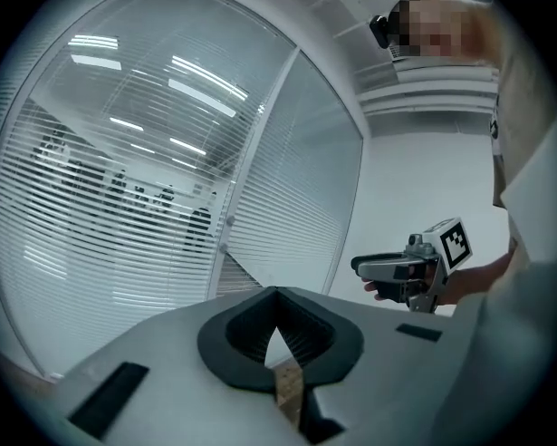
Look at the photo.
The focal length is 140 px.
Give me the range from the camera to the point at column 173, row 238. About 0.377 m from the camera.
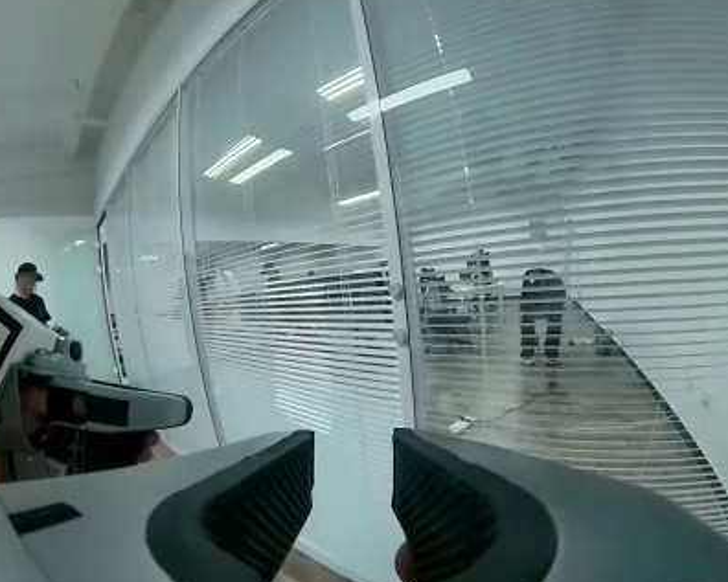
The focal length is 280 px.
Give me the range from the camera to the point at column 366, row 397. About 0.693 m from the camera.
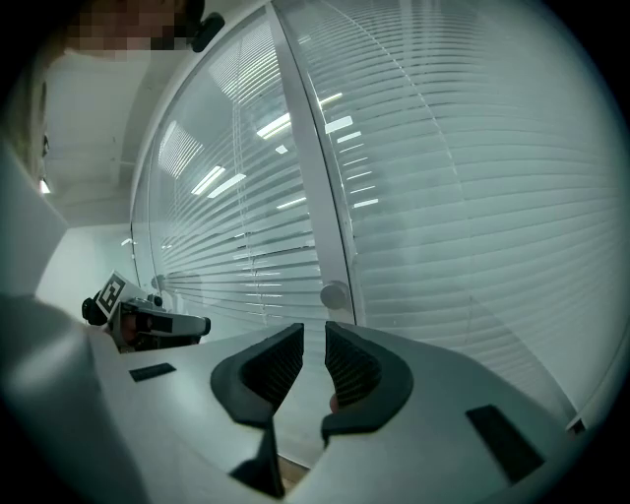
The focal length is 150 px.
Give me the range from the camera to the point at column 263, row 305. About 0.276 m from the camera.
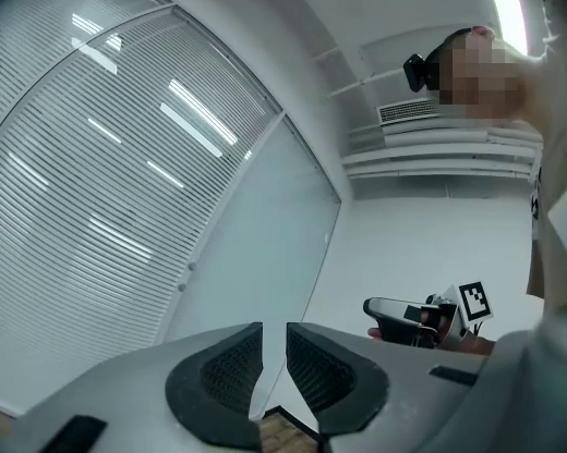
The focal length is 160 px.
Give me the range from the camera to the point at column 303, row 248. About 1.319 m from the camera.
